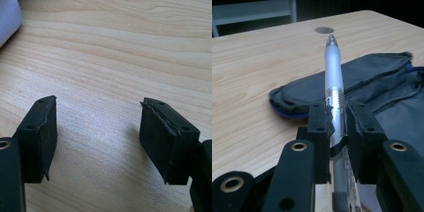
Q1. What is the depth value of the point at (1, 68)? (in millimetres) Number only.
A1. 123

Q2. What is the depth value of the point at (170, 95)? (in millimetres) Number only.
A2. 128

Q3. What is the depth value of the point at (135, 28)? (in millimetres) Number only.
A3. 158

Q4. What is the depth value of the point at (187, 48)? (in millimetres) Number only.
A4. 153

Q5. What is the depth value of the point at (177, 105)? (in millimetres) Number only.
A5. 125

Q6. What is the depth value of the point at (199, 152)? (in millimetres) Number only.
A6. 70

